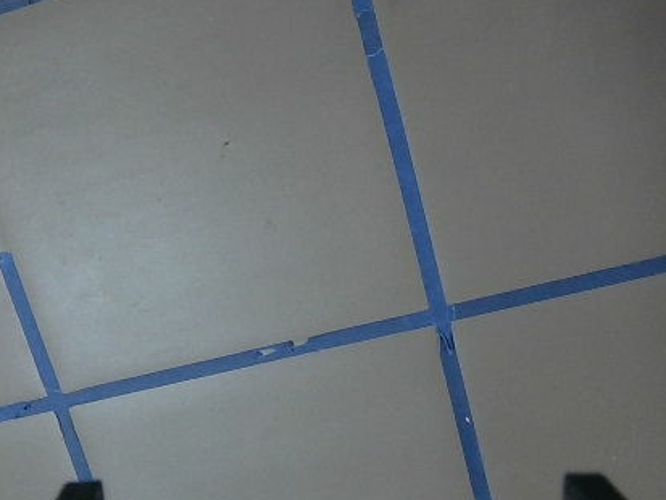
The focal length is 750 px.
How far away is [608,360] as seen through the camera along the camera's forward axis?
0.447 meters

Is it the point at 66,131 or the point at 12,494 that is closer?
the point at 66,131

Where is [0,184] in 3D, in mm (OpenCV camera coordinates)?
(-198, -39, 431)

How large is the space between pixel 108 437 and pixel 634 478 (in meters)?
0.324

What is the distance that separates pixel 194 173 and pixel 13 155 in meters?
0.109

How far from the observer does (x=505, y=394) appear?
0.456 meters

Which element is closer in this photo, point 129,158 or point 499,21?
point 499,21

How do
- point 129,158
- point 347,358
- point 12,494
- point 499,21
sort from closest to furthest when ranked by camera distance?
point 499,21, point 129,158, point 347,358, point 12,494

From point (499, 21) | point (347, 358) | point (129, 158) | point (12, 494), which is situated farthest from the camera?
point (12, 494)

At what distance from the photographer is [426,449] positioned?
46.7cm

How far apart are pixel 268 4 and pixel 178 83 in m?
0.067

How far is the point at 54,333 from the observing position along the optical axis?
1.495 ft

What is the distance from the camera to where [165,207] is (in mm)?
431

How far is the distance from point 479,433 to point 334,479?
0.095 meters

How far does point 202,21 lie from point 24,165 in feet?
0.446

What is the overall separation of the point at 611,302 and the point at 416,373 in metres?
0.118

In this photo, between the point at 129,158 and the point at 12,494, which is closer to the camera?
the point at 129,158

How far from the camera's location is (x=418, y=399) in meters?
0.459

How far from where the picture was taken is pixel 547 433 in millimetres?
461

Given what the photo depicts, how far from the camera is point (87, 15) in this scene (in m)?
0.403

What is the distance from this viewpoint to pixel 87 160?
1.395 ft

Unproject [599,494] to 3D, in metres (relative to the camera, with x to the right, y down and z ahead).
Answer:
(0.048, 0.044, 0.140)

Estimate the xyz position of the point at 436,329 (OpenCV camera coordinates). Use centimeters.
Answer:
(6.0, 4.7, 44.6)
